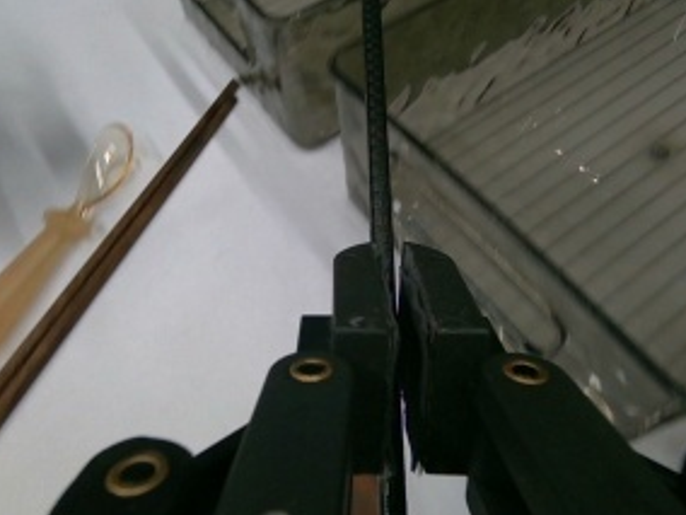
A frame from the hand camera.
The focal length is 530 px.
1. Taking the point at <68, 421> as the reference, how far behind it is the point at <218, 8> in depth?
2.0 inches
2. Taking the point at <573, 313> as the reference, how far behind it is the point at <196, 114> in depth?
5.7 inches
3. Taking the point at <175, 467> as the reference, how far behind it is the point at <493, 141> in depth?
7.9 inches
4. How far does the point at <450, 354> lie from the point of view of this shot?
2.9 inches
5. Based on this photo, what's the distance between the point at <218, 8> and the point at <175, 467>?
9.9 inches
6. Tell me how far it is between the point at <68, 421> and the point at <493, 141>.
8.8 inches
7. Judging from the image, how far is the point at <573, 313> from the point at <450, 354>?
3.1 inches
